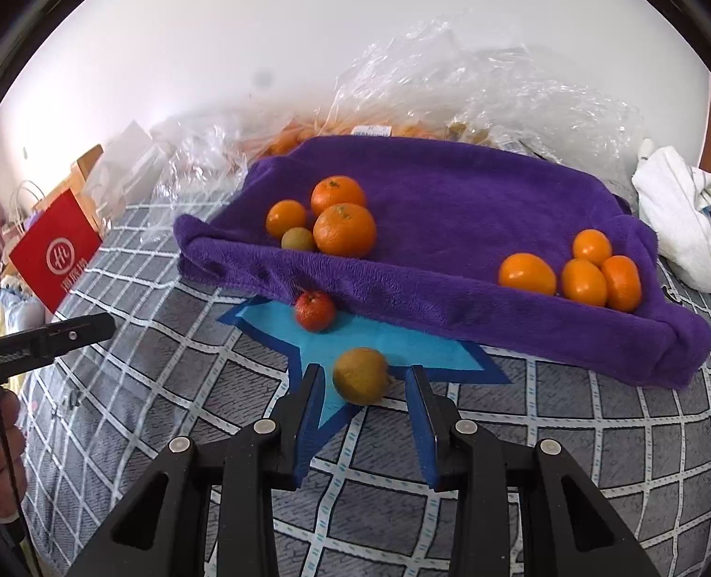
**So how far away from us is the point at (180, 365) in this picture (centimetres)?**
15.4 cm

**Let me check the distance from the point at (496, 90) to the point at (351, 515). Report lengths in centimetres.**
44.5 cm

**Give an estimate of the distance between the point at (239, 290) and the round yellow-brown fruit at (362, 376). Report lengths in centimetres.**
11.8 cm

**Compare the depth of the round yellow-brown fruit at (362, 376) and the point at (496, 90). Which is farther?**
the point at (496, 90)

**Identify whichever of the point at (239, 290) and the point at (126, 281) lies farther from the camera.**
the point at (126, 281)

**Estimate depth: the point at (327, 79). Report lengths in centimetres.**
36.7 cm

**Report the depth value at the point at (351, 515). Report lengths in centimetres.**
9.3 cm

**If you measured straight from the point at (126, 281) to the point at (327, 79) with a ruler, what would you get (centimetres)?**
40.2 cm

